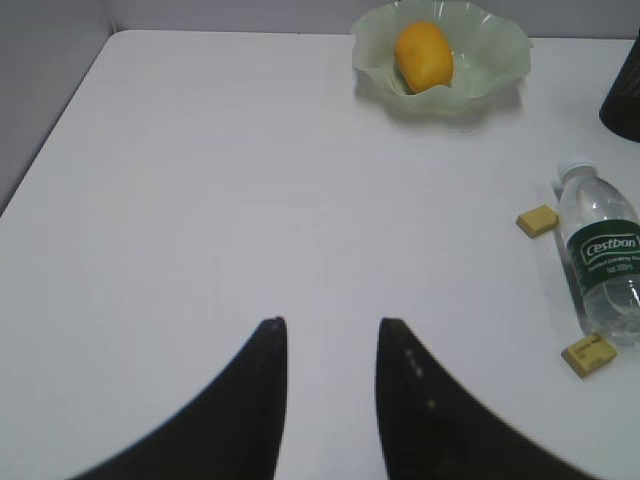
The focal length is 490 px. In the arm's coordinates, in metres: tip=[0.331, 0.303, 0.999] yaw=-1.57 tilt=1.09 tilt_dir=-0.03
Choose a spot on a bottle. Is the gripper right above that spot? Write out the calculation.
Bottle: pixel (598, 220)
Going straight down, the gripper lands: below the picture
Offset right in the picture ≈ 0.225 m
Offset up in the picture ≈ 0.207 m
Picture right, in the arm's axes = (cos(yaw), sin(yaw)) = (cos(-1.57), sin(-1.57)) = (0.001, -1.000)
Picture up, in the arm's axes = (-sin(yaw), cos(yaw)) = (1.000, 0.001)
Move = offset right · picture right + offset up · picture up = 0.225 · (0.001, -1.000) + 0.207 · (1.000, 0.001) = (0.207, -0.225) m
Target = tip + move = (0.331, 0.303) + (0.207, -0.225) = (0.538, 0.078) m
Length of the move = √(0.207² + (-0.225)²) = 0.306 m
Lined up (within 0.02 m)? 0.306 ≥ 0.02, so no
